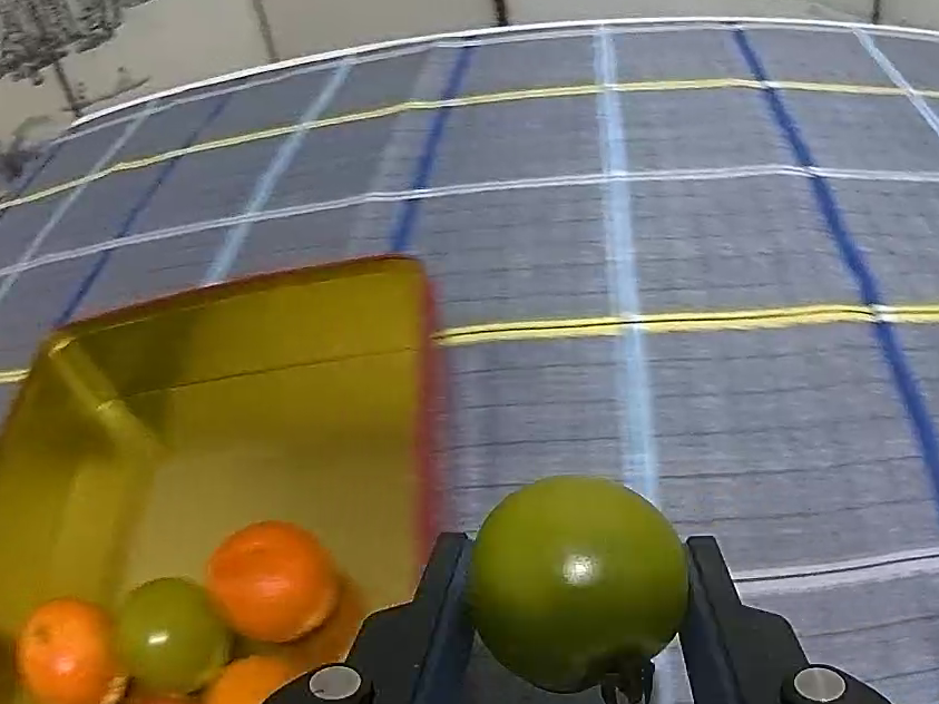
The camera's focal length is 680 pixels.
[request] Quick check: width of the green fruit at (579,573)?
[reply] Best guess: 34 mm.
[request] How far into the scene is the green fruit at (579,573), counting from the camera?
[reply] About 97 mm from the camera.
